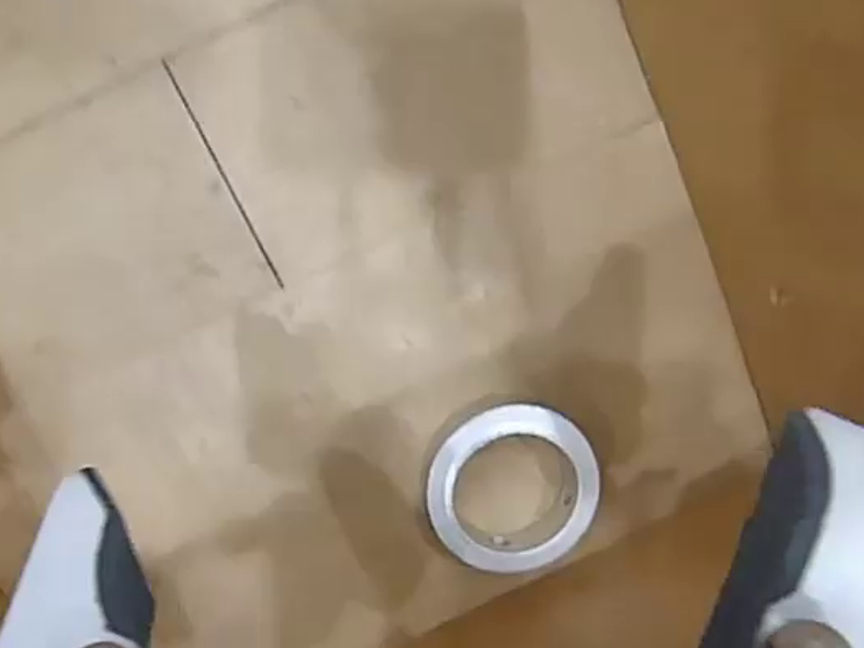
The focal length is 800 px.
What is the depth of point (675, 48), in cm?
19.4
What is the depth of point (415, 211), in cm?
21.5
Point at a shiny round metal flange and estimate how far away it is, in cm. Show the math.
Pixel: (534, 546)
Opposite edges: (427, 488), (601, 488)
Size in pixels = 601 − 427 = 174 px
Real size ≈ 5.1 cm
Depth = focal length × real size / size in pixels = 800 × 5.1 / 174 = 23.4 cm
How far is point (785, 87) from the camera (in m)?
0.160
